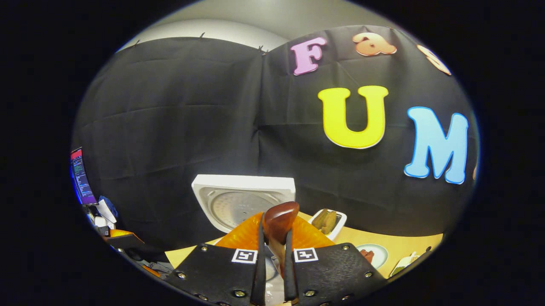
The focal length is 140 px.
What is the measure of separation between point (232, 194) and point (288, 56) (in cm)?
103.1

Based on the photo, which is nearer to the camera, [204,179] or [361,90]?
[204,179]

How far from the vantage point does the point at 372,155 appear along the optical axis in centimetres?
45.8

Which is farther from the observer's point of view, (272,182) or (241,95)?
(241,95)

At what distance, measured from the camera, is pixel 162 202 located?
0.70m

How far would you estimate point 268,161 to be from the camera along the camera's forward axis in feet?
3.16

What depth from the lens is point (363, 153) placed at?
0.49 metres

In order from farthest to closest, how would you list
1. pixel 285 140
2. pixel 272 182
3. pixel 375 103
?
pixel 285 140 > pixel 375 103 > pixel 272 182

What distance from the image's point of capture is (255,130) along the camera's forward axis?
1.00 metres

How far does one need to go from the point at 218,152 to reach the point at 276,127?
1.396 feet

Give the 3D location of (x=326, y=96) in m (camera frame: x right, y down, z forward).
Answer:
(0.261, -0.332, 0.582)

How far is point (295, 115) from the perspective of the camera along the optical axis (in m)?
0.75

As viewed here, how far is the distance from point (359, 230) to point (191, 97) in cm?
128.9

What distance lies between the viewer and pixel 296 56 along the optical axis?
677 millimetres

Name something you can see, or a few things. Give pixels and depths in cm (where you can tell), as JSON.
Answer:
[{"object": "small plate", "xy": [371, 254]}, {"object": "lit monitor", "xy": [81, 176]}, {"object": "lid", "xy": [242, 204], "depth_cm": 27.8}, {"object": "wooden table", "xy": [409, 242]}, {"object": "spoon", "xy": [279, 220], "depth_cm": 9.7}]

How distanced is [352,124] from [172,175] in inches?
42.64

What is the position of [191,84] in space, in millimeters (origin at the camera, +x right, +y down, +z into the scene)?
(-541, -536, 670)

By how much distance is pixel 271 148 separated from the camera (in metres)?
0.93
